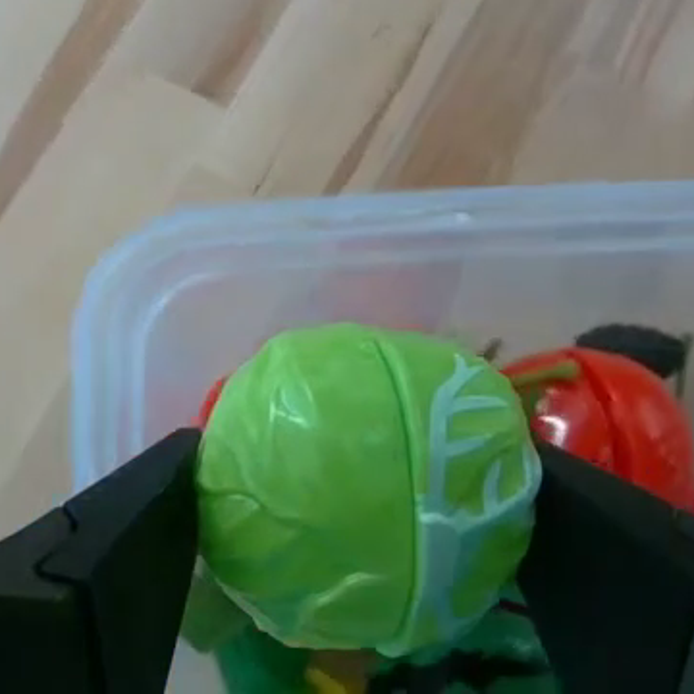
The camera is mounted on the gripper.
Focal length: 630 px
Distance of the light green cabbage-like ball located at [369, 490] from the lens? The light green cabbage-like ball located at [369, 490] sits about 8.3 cm away.
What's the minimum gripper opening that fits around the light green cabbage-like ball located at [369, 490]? Approximately 4.8 cm.
